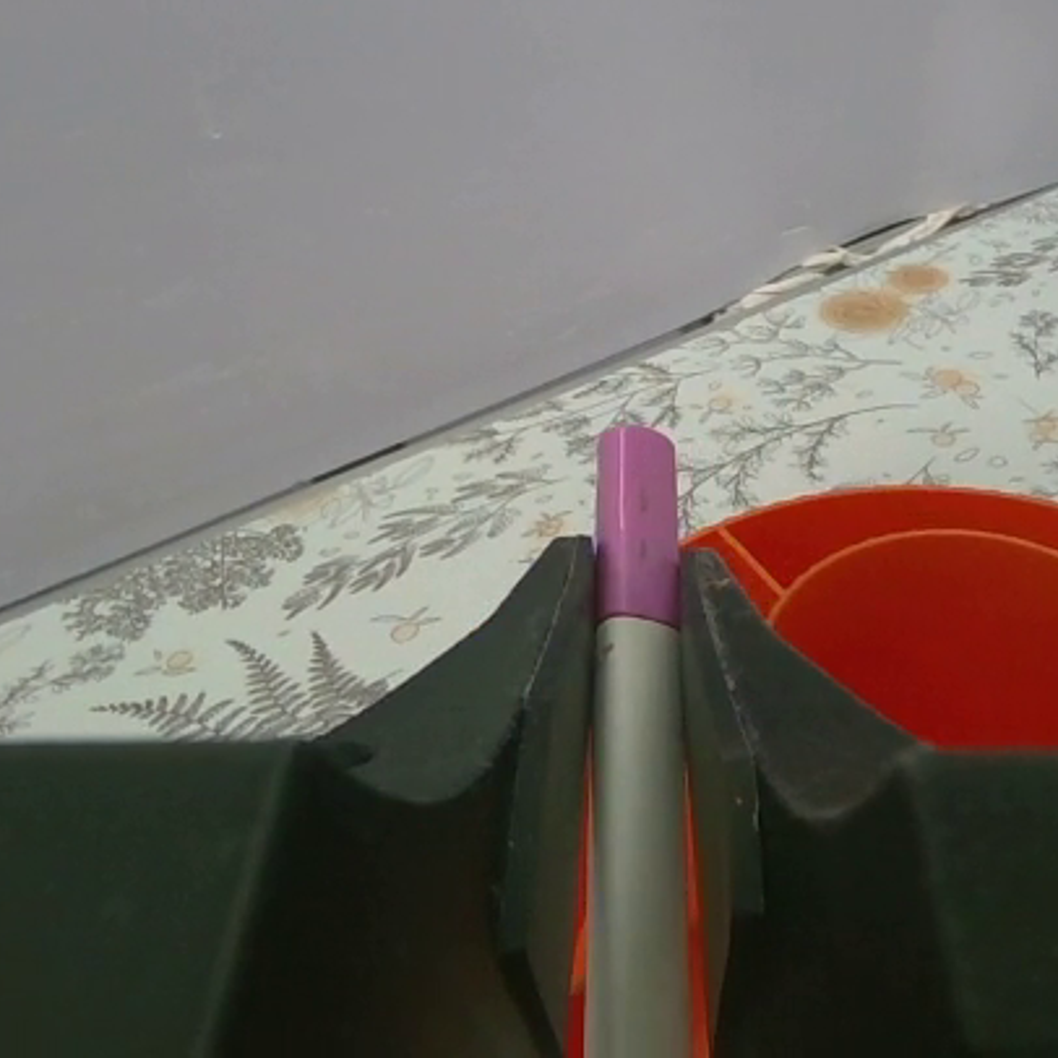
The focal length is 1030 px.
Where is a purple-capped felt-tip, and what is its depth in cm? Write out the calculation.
Position in the image: (634, 457)
Opposite edges: (598, 525), (676, 525)
Apparent size = 676 − 598 = 78 px
Actual size ≈ 1.1 cm
Distance from the camera = focal length × actual size ÷ apparent size = 1030 × 1.1 ÷ 78 = 14.5 cm
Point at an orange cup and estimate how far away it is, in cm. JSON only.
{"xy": [983, 639], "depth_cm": 17.6}
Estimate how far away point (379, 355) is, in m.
0.43
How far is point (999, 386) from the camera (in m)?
0.41
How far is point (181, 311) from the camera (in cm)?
37.7
